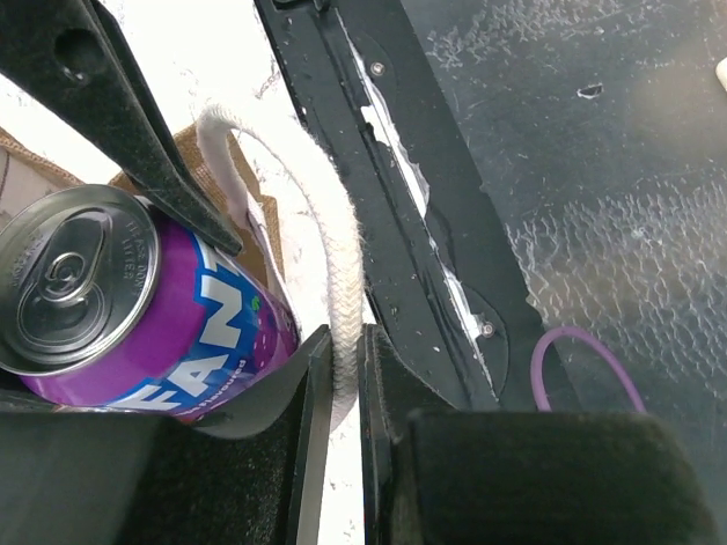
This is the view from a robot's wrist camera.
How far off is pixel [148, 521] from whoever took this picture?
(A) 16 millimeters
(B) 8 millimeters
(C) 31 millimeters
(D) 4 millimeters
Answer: (C) 31 millimeters
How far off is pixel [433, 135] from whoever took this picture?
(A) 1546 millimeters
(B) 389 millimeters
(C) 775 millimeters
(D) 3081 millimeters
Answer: (B) 389 millimeters
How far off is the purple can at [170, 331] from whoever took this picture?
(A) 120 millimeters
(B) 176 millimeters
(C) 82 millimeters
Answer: (A) 120 millimeters
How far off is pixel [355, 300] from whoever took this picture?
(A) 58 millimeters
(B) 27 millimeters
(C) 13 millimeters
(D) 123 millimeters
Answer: (D) 123 millimeters
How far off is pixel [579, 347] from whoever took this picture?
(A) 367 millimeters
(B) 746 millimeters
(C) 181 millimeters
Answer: (A) 367 millimeters
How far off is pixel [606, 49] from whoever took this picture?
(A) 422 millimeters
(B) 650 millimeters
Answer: (A) 422 millimeters
